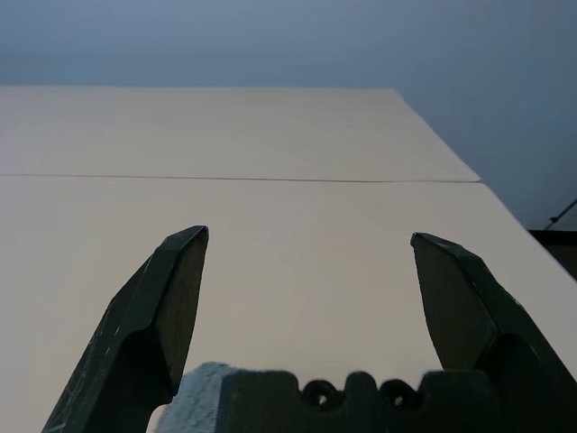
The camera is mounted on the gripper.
Of the spot at pixel <141, 364> and the spot at pixel <534, 303>, the more remote from the camera is the spot at pixel <534, 303>.
Of the spot at pixel <448, 353> and the spot at pixel <144, 343>, the more remote from the camera is the spot at pixel <448, 353>.
Of the spot at pixel <131, 353> and the spot at pixel <415, 228>, the more remote from the camera is the spot at pixel <415, 228>.
In camera coordinates, the spot at pixel <166, 372> has a depth of 8.0 cm.
The estimated distance from the spot at pixel <144, 343> to the spot at pixel <534, 303> is 29.8 cm.
The distance of the spot at pixel <448, 353> from the spot at pixel <415, 228> is about 27.4 cm.
